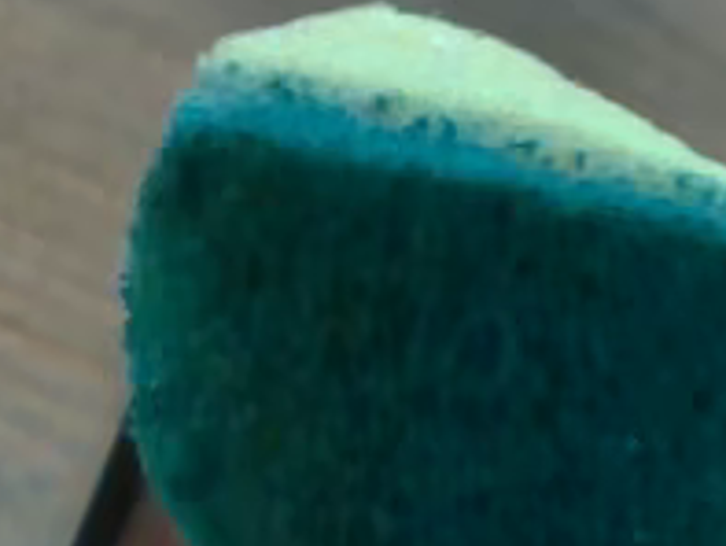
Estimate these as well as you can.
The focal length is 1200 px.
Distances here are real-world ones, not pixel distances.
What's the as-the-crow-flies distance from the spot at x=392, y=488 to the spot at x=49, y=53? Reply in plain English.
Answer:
33.8 cm
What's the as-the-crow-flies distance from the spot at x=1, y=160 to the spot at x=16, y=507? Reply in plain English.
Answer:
10.2 cm
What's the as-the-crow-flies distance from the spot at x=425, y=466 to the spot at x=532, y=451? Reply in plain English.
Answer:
0.6 cm
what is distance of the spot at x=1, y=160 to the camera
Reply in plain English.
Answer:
I'd say 37.1 cm.
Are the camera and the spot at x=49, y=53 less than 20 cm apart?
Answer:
No
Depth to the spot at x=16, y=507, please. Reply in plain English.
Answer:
It's 34.2 cm away.
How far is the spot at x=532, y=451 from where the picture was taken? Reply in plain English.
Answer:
Estimated at 6.5 cm.
